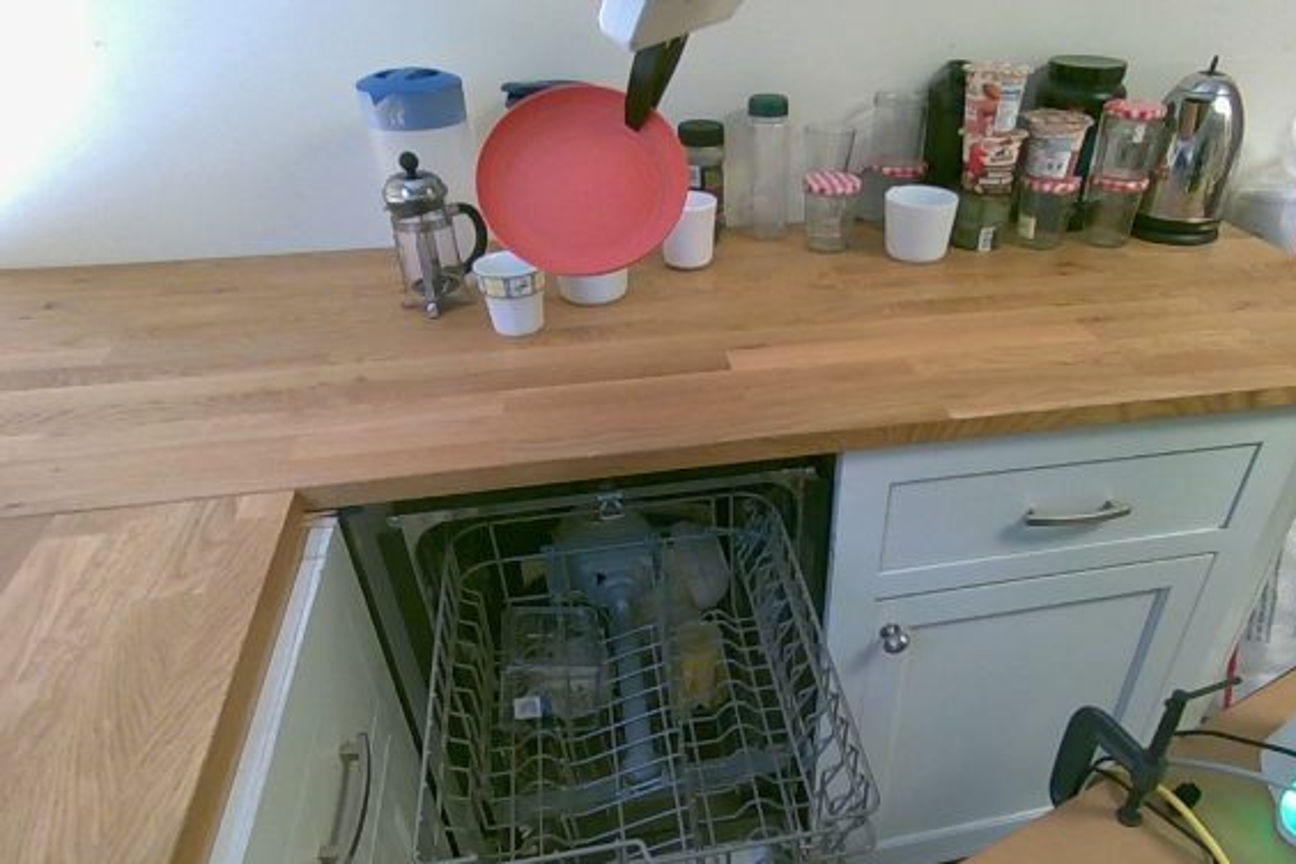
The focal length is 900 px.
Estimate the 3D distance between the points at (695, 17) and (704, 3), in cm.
1.4
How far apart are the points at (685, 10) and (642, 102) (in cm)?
9.6
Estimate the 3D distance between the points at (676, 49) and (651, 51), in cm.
2.9
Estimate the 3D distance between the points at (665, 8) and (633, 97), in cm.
11.8
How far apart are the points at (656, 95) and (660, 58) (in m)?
0.044
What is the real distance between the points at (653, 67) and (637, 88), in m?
0.030
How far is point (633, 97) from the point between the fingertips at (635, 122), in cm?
2.8
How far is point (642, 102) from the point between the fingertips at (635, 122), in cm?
3.0
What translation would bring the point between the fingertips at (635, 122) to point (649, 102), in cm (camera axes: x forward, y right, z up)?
-2.9, 1.6, 0.6
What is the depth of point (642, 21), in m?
0.721
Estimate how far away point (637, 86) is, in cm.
83.7
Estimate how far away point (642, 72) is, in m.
0.825
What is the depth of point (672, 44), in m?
0.808
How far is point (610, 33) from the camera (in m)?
0.730
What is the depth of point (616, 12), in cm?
71.8
